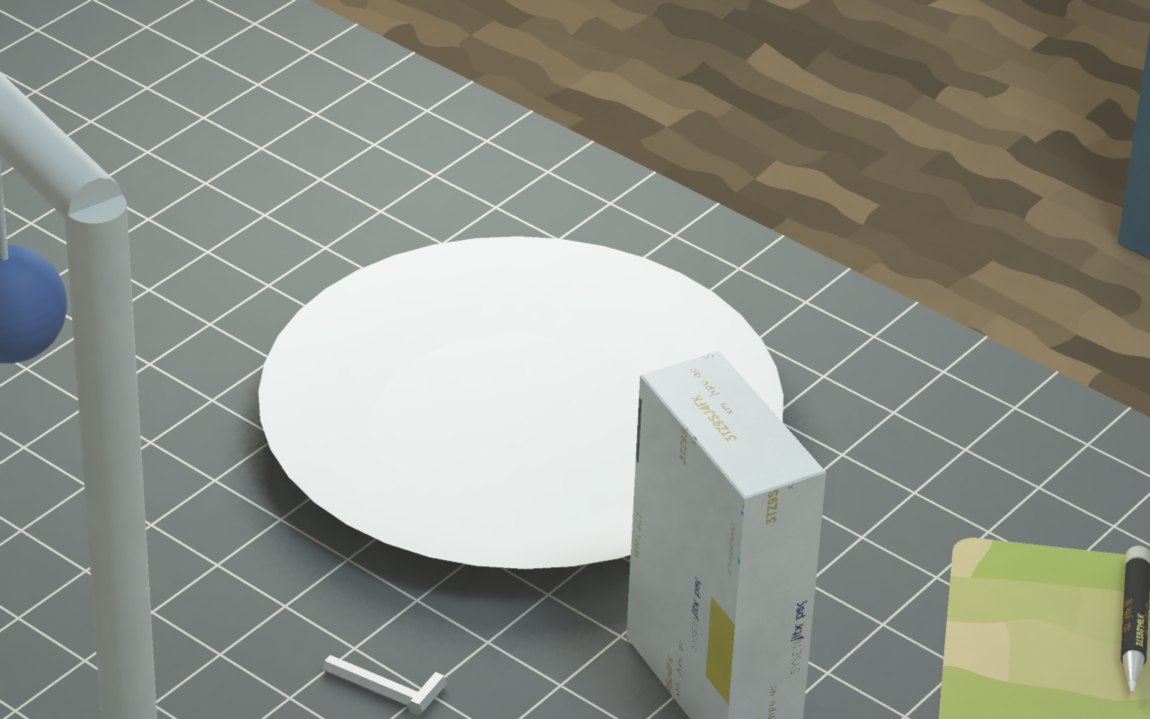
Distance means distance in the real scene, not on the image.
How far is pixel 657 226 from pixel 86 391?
2.192 feet

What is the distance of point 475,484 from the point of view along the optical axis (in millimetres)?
1707

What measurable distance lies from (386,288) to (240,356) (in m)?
0.080

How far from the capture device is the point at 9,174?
1896mm

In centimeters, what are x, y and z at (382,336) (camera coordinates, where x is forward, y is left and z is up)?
(178.2, 9.4, 1.1)

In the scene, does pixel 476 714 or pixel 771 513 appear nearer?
pixel 771 513

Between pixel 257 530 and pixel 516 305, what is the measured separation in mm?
201

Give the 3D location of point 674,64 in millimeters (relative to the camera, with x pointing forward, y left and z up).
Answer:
(3223, -88, 261)

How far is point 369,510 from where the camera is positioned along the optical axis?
167.2cm

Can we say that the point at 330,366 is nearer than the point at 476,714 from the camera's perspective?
No

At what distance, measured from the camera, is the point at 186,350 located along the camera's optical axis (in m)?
1.786

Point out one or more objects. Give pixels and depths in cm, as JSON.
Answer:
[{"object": "hex key", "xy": [385, 685], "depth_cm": 159.5}, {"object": "marker", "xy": [1136, 613], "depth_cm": 163.8}]

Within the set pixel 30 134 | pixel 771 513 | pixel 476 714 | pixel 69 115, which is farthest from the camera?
pixel 69 115

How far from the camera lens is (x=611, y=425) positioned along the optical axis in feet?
5.720

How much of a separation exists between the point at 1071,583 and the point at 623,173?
0.374m

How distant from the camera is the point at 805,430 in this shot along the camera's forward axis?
5.746ft

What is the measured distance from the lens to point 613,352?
178.7 centimetres

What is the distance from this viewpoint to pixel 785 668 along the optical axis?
155.4 centimetres
